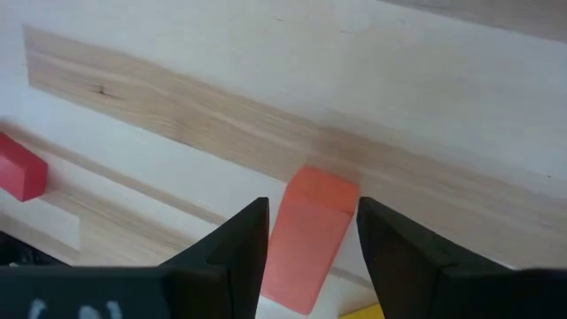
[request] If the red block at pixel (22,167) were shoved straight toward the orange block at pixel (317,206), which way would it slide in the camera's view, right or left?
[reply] Right
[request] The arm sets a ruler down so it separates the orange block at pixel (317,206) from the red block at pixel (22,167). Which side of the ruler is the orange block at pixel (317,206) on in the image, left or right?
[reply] Right
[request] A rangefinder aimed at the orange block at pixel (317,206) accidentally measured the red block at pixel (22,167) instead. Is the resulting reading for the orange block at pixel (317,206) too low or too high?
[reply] Too high
